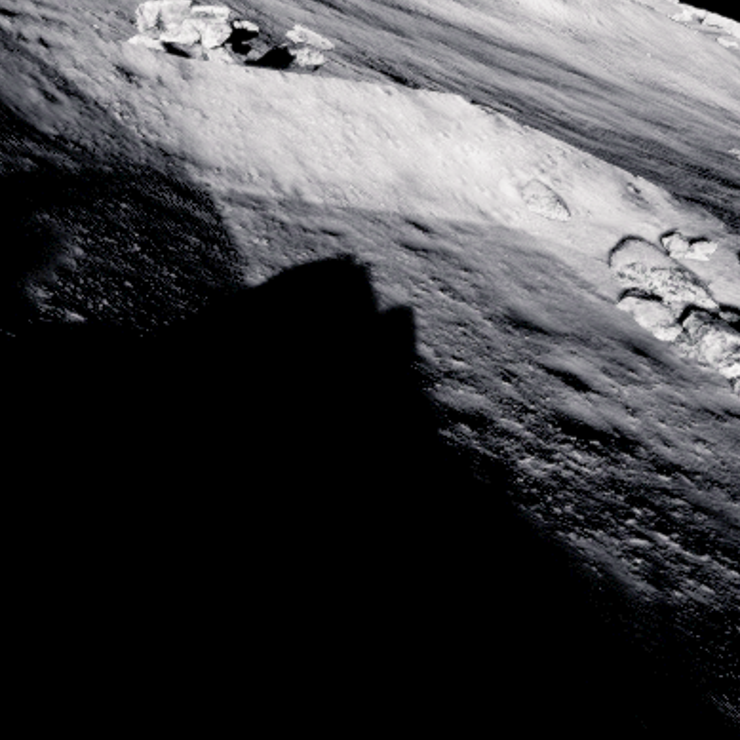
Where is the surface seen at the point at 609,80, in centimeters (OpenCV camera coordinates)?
(2964, -3663, 7925)

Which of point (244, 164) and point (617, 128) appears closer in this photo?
point (244, 164)

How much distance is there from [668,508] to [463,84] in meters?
47.8

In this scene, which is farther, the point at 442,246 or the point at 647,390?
the point at 442,246

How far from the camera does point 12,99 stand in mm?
7735

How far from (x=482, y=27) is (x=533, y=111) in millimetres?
39212

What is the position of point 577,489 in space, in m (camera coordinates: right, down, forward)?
(1.87, 1.09, 5.93)

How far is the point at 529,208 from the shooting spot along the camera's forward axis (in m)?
12.2

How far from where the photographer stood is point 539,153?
13195mm

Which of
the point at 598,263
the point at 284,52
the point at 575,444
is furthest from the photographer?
the point at 284,52

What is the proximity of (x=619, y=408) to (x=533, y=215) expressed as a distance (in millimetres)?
5910

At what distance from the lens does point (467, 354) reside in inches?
290

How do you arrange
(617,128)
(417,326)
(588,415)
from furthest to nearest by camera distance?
(617,128)
(417,326)
(588,415)

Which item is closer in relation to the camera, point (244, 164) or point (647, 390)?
point (647, 390)

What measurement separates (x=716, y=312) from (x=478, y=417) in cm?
595

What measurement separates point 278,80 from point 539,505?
982cm

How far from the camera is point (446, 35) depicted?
65271mm

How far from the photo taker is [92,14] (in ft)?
97.8

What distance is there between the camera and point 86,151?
7820 millimetres

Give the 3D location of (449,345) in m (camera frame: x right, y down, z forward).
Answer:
(0.91, -0.32, 7.42)

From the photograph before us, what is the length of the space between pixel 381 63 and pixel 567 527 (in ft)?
148

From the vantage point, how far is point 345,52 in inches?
1682

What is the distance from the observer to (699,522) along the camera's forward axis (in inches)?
238
